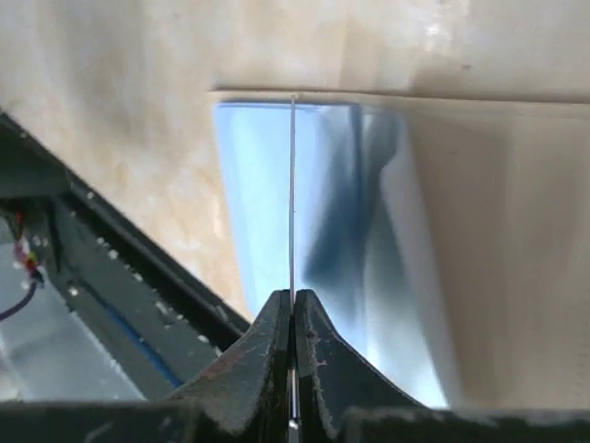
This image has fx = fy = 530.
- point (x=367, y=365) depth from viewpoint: 91 millimeters
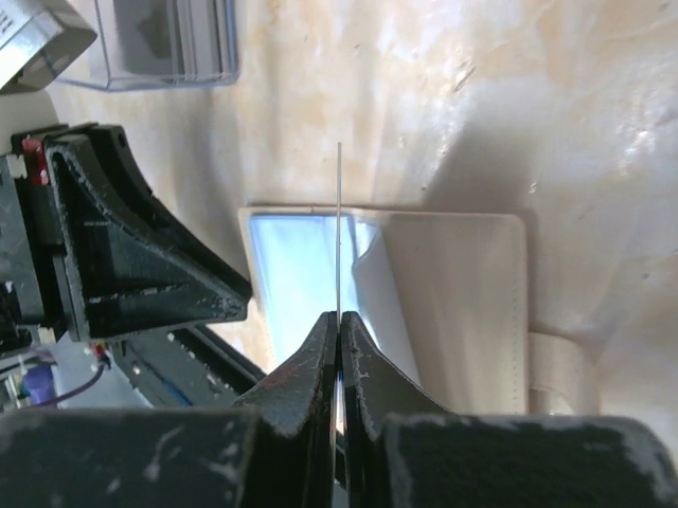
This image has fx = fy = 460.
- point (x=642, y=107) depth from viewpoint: 114 millimeters
